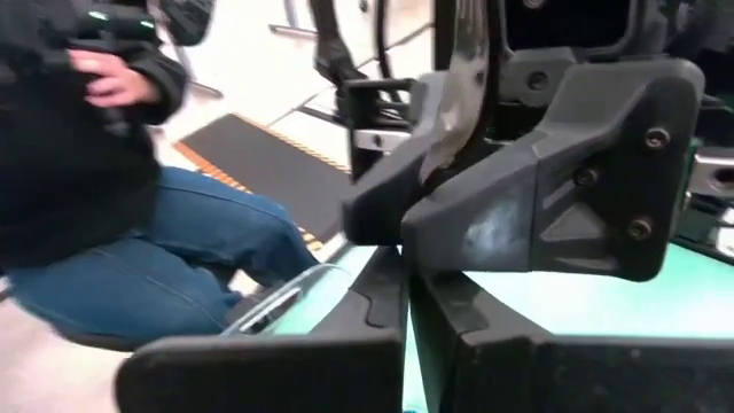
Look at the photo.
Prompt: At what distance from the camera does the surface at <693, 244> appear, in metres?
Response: 0.486 metres

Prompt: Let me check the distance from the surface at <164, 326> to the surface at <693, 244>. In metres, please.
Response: 0.720 metres

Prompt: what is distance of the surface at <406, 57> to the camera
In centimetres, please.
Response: 292.2 centimetres

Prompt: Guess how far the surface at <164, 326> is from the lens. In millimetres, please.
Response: 516 millimetres

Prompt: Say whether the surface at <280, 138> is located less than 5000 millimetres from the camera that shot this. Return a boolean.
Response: True

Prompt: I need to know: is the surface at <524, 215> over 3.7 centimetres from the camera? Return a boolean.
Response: True

